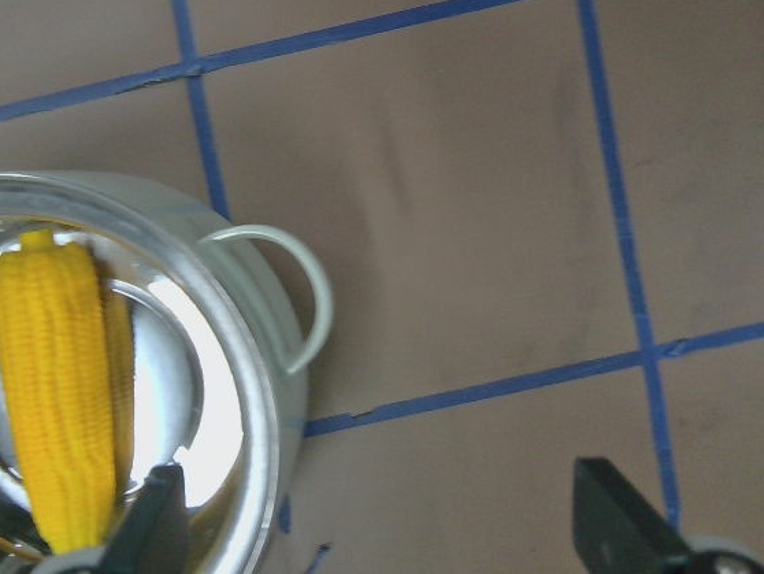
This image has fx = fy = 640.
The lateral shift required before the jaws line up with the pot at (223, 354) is six centimetres left.
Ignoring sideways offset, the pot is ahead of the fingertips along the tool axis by eleven centimetres.
